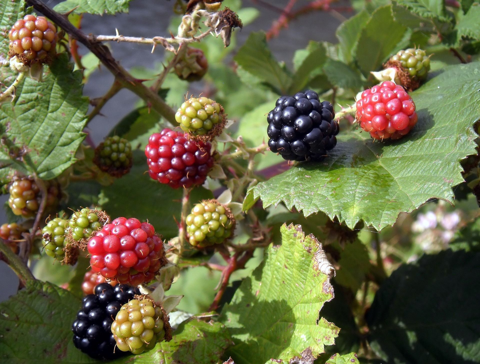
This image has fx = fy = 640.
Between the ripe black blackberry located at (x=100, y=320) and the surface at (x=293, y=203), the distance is 0.058 m.
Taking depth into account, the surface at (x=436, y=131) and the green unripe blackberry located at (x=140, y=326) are 0.093 m apart.
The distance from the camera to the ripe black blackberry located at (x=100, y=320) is 0.165 m.
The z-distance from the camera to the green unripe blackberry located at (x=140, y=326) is 0.149 m.
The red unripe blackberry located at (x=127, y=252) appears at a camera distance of 0.152 m.
